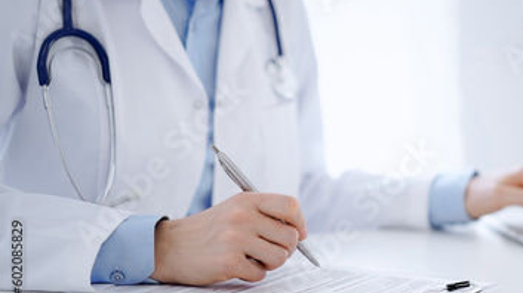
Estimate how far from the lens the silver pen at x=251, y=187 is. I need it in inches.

approximately 36.6 inches

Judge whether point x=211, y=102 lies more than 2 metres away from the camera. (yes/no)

no

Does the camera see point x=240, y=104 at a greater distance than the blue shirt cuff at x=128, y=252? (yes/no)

yes

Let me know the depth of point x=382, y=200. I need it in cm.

approximately 118.9 centimetres

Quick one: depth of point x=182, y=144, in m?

approximately 1.087 metres

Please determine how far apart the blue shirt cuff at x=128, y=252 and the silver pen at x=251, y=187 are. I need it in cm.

approximately 11.9 centimetres

